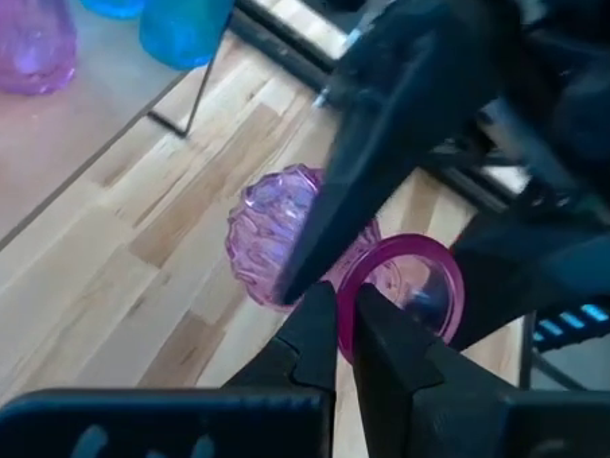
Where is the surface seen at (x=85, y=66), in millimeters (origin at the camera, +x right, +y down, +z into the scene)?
(-165, -122, 325)

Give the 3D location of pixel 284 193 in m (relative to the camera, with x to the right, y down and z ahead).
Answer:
(-0.007, -0.012, 0.146)

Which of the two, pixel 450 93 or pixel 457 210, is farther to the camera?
pixel 457 210

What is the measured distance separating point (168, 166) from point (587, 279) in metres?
0.444

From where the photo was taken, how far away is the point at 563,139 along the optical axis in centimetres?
12.2

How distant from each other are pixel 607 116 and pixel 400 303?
74mm

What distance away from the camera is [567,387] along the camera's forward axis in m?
1.848

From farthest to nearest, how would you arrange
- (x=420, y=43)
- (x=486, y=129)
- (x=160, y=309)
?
(x=160, y=309) > (x=486, y=129) > (x=420, y=43)

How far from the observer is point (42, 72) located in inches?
11.31

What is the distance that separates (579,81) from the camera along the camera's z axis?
0.373ft

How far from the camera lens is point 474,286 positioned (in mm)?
130

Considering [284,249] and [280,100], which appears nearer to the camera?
[284,249]

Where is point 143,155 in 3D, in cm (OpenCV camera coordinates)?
(-17.9, -8.1, 48.2)

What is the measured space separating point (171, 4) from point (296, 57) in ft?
1.168

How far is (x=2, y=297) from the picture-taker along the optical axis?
360mm

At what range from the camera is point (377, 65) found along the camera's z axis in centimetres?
11.7

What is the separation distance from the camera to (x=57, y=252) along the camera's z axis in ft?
1.296

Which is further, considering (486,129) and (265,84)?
(265,84)

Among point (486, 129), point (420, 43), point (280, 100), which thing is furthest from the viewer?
point (280, 100)

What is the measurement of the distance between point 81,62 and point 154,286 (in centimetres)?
20.4

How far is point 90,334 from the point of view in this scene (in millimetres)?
376

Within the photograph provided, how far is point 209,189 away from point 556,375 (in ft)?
6.317
